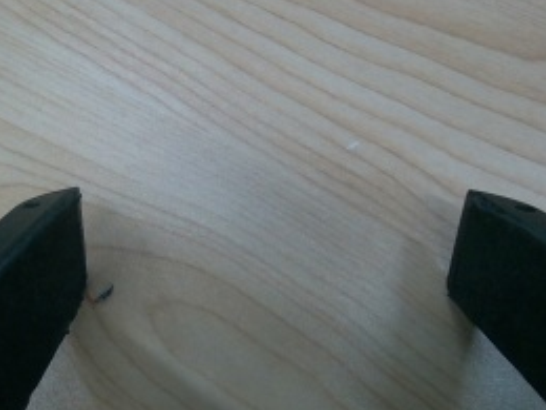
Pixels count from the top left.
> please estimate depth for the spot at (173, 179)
In this image, the depth of the spot at (173, 179) is roughly 112 mm.
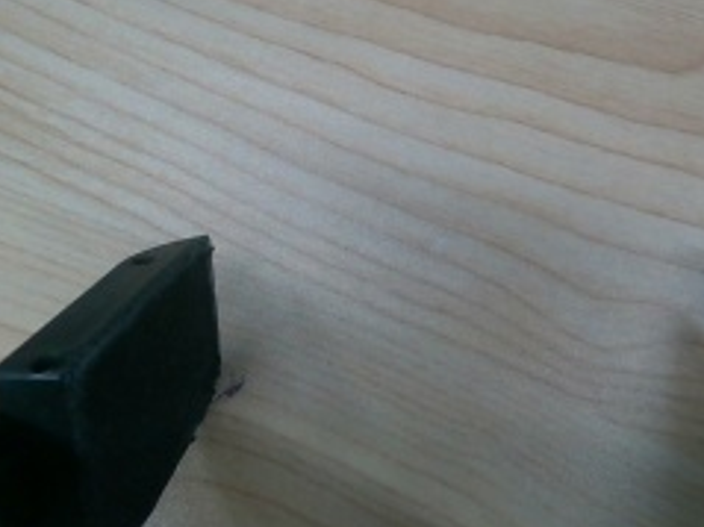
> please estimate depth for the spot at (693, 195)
In this image, the depth of the spot at (693, 195) is roughly 111 mm.
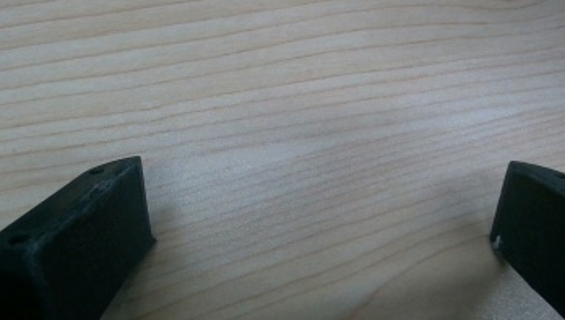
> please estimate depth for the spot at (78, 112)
In this image, the depth of the spot at (78, 112) is roughly 119 mm.
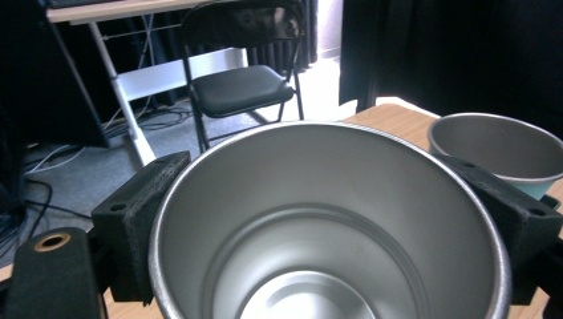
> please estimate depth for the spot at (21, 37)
In this image, the depth of the spot at (21, 37) is roughly 1203 mm.
